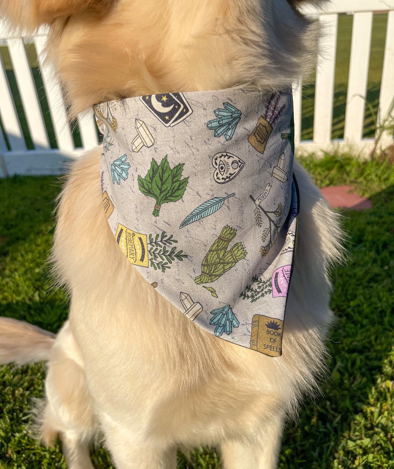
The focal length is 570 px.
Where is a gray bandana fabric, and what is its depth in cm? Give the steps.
Location: (206, 203)
Edges: (167, 93), (261, 352)
Apparent span = √((261 − 167)² + (352 − 93)²) = 276 px
Real span ≈ 24.0 cm
Distance = focal length × real span / apparent span = 570 × 24.0 / 276 = 49.6 cm
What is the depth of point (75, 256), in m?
0.539
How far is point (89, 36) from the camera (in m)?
0.460
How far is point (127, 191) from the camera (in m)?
0.492
